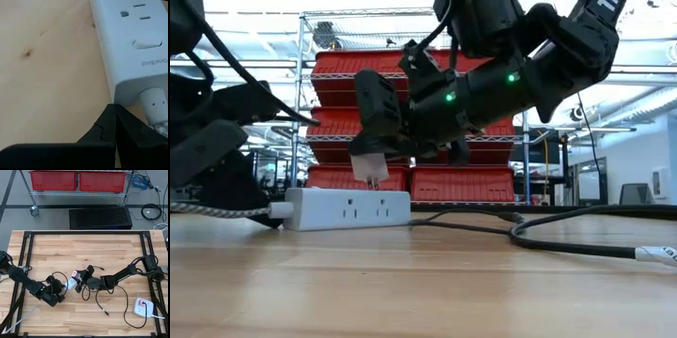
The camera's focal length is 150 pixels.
between pixel (15, 122) and pixel (140, 76) which is further from camera
Answer: pixel (15, 122)
how far away is pixel (140, 76) from pixel (146, 96)
Answer: 1.7 cm
How much distance separates the camera from pixel (146, 96)?
Answer: 9.1 cm
